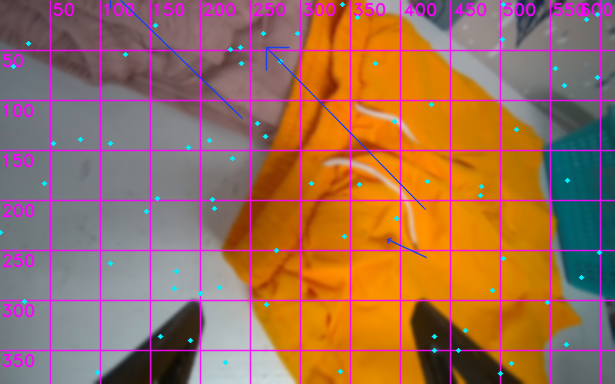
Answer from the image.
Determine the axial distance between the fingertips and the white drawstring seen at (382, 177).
12.6 centimeters
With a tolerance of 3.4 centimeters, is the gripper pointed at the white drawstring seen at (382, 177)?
no
